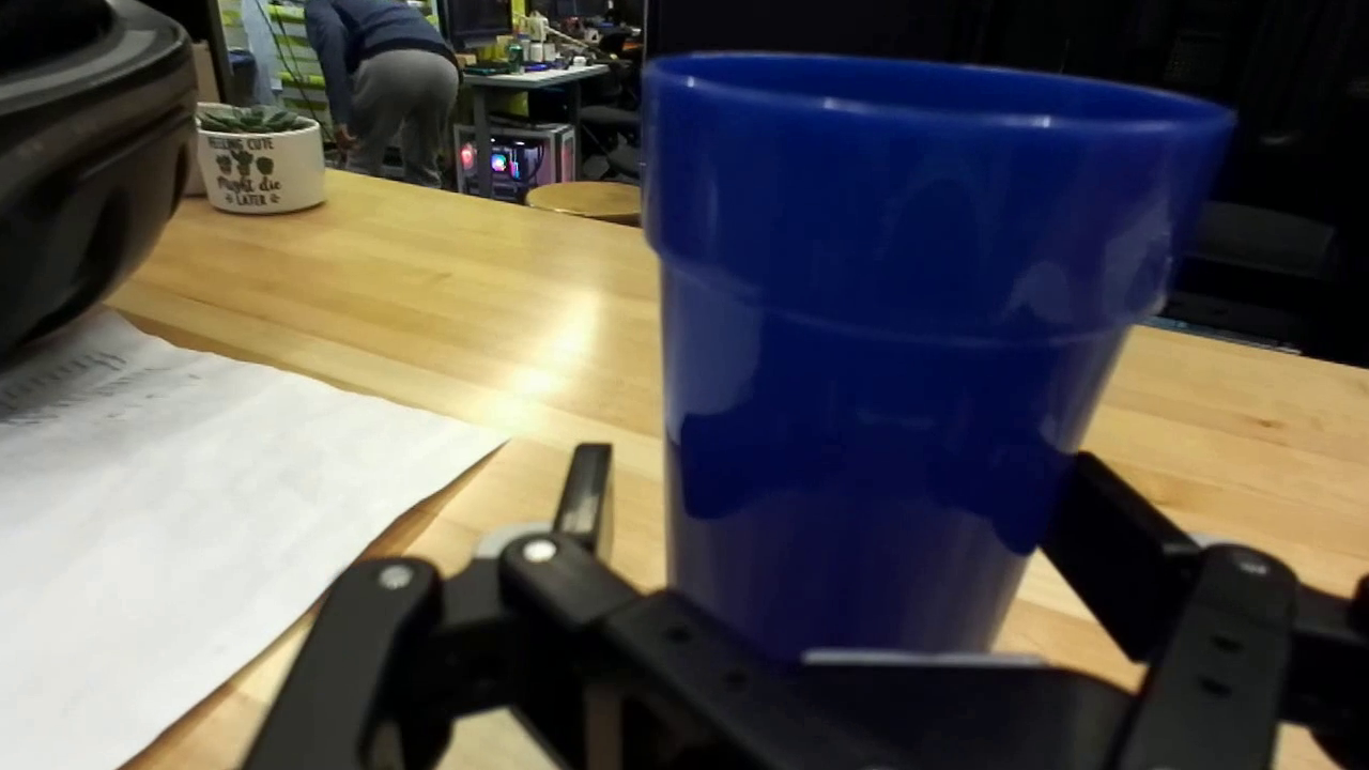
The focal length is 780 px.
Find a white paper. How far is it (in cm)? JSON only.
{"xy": [206, 477], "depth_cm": 27.2}
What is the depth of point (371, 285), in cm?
46.3
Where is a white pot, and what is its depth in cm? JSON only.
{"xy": [259, 167], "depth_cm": 57.4}
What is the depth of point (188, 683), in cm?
19.4
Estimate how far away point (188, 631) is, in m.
0.21
